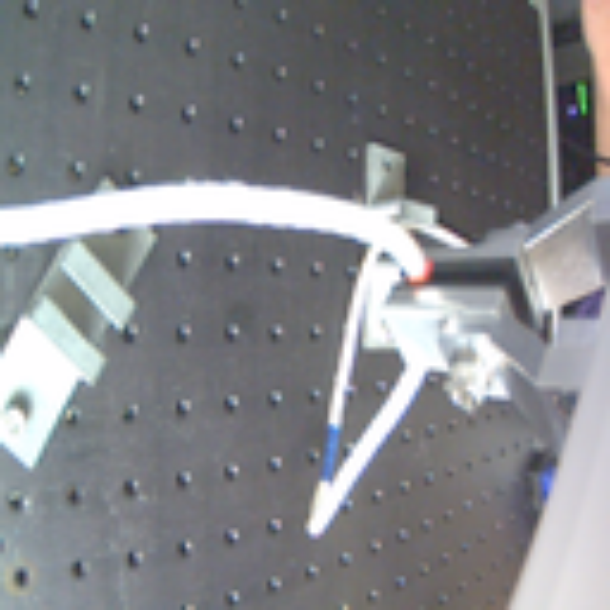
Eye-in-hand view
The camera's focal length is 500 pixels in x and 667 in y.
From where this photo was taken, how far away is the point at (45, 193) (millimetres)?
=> ~183 mm
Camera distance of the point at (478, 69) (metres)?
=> ~0.369 m
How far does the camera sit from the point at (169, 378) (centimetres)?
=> ~21.8 cm
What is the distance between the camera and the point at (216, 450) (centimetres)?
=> ~23.2 cm
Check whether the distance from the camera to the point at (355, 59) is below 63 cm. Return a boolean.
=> True
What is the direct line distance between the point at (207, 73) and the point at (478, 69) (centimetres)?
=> ~24.2 cm
